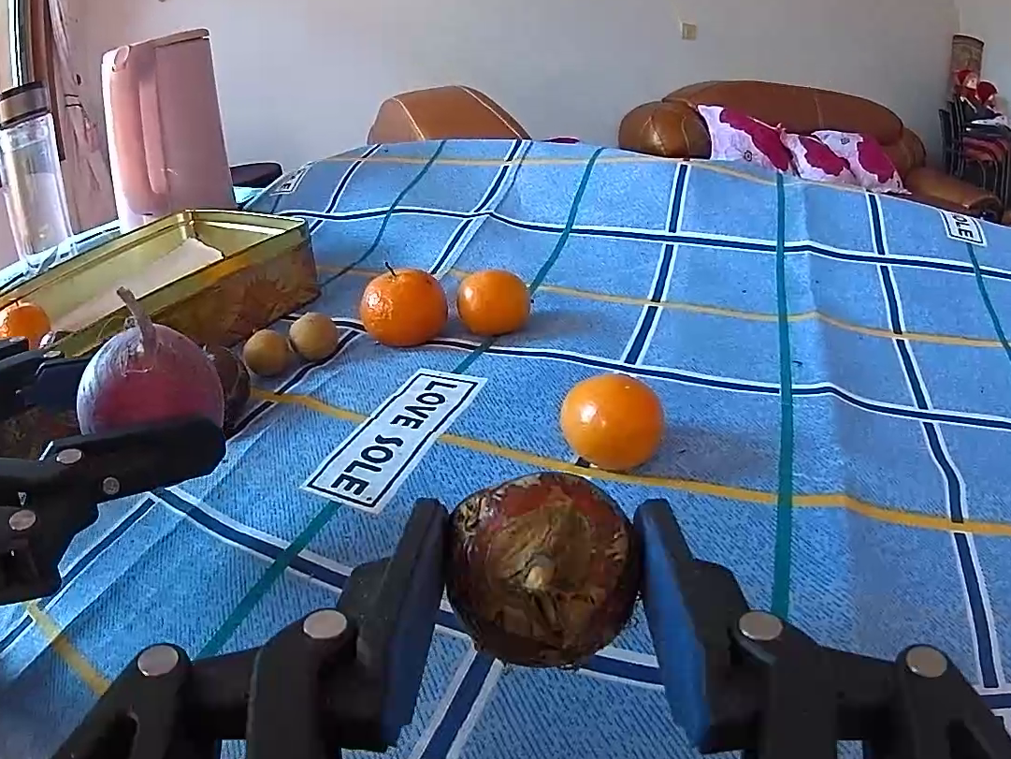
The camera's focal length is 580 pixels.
Can you estimate how wide the wrinkled dark fruit at pixel (x=542, y=556) actually is? 1.4 inches
camera to the reddish-purple fruit at pixel (x=148, y=374) distance pls 5.4 inches
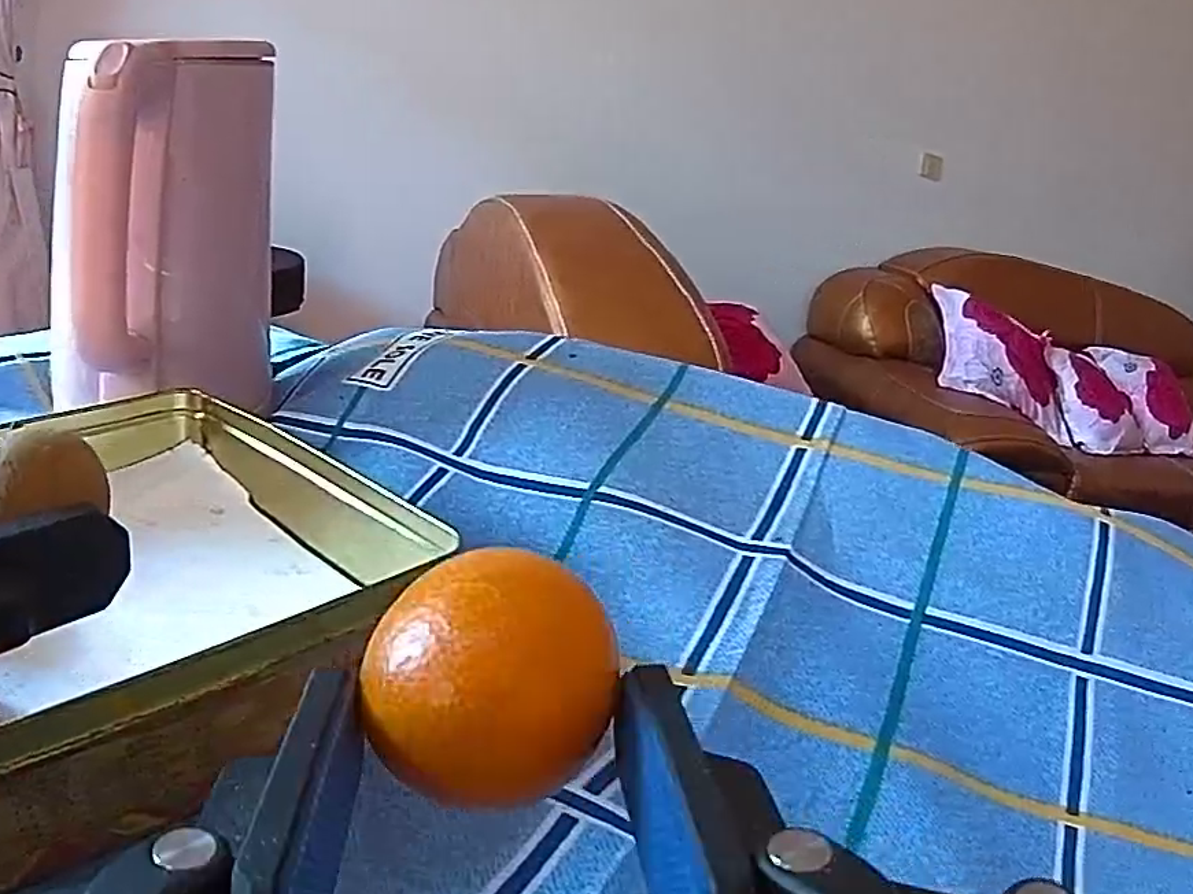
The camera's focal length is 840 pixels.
Can you estimate how wide the orange at pixel (x=491, y=668) actually is? 1.3 inches
camera to the blue checked cloth at pixel (x=987, y=680) distance pls 10.9 inches
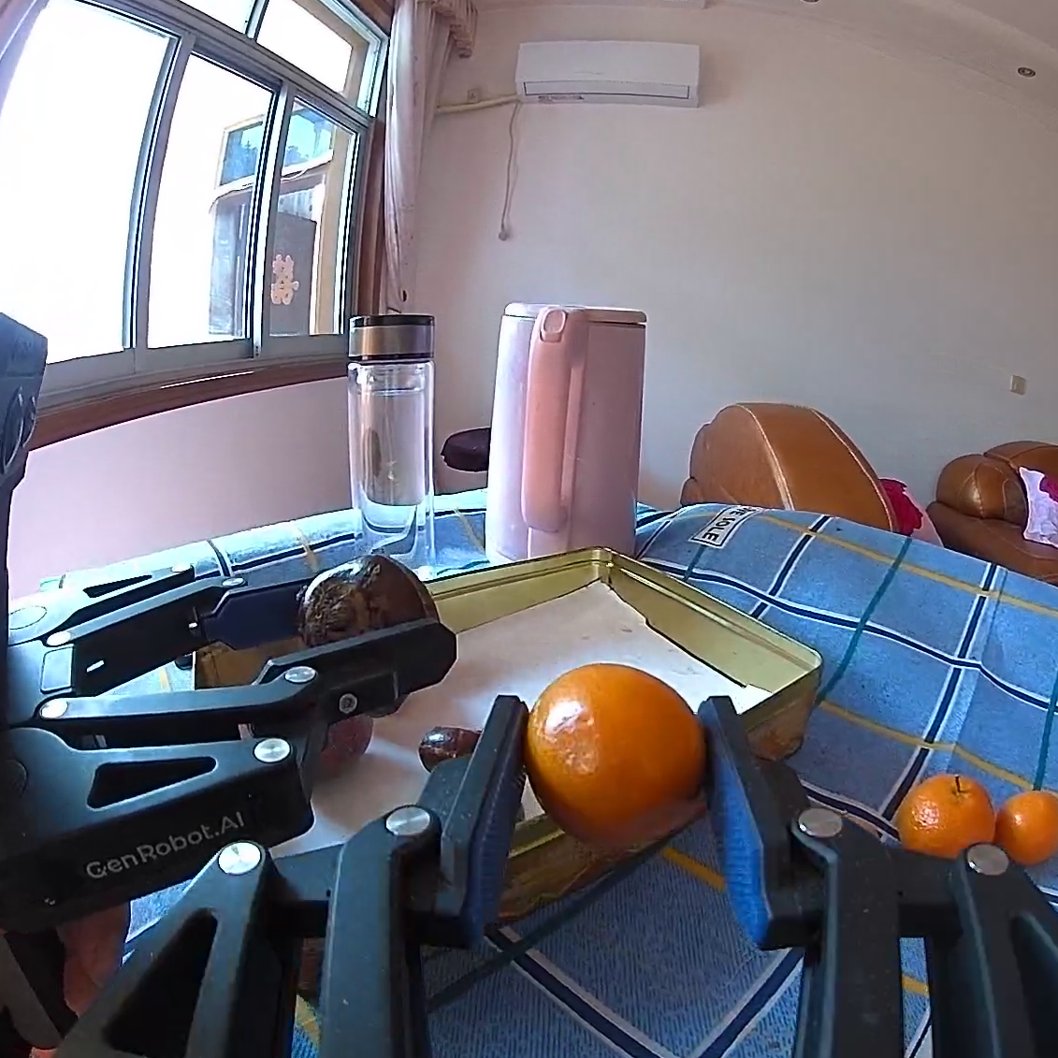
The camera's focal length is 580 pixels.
Can you estimate how wide the large orange at pixel (x=614, y=748) actually is? 1.3 inches
camera to the large orange at pixel (x=614, y=748) distance pls 3.7 inches
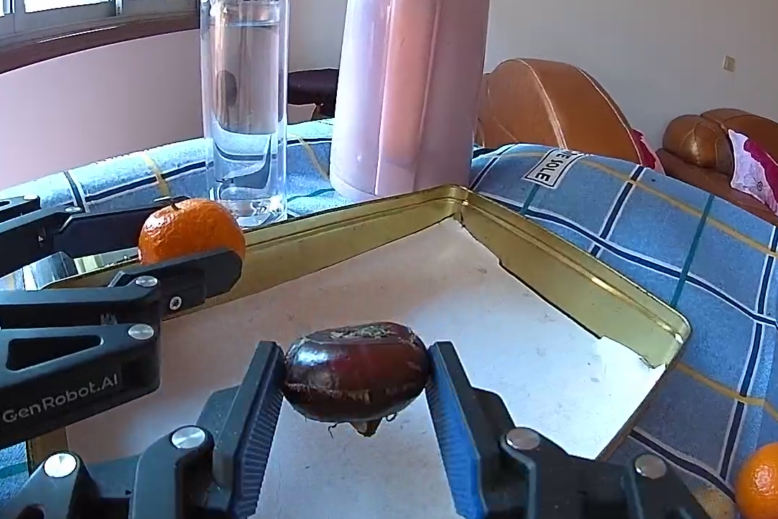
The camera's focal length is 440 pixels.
camera to the gold tin tray at pixel (x=603, y=301) distance pls 9.0 inches
